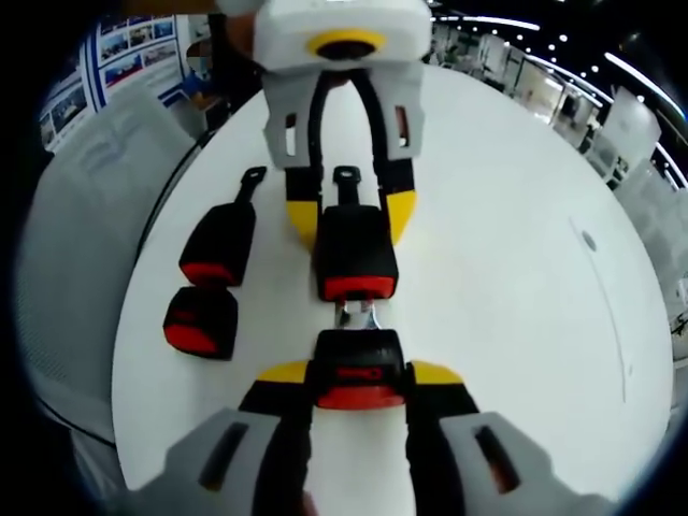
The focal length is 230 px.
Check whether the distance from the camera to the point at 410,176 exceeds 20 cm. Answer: No
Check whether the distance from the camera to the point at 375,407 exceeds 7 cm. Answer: Yes
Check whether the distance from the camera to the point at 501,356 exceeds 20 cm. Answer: No
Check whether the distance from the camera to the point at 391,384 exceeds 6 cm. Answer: Yes
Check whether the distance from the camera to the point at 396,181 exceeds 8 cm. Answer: Yes
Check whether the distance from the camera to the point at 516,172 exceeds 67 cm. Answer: No
